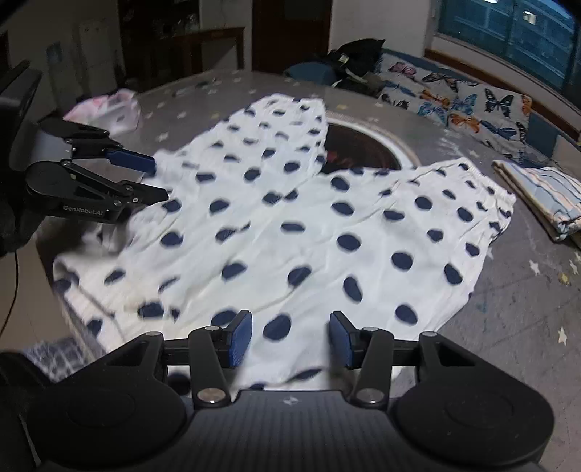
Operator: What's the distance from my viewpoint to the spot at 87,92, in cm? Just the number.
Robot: 286
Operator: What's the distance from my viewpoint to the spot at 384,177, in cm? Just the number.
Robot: 31
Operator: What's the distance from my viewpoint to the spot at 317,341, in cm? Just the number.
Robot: 17
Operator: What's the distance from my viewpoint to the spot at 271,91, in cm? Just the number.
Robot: 55
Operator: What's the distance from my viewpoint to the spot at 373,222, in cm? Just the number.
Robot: 25
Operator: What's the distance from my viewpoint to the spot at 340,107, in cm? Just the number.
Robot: 49
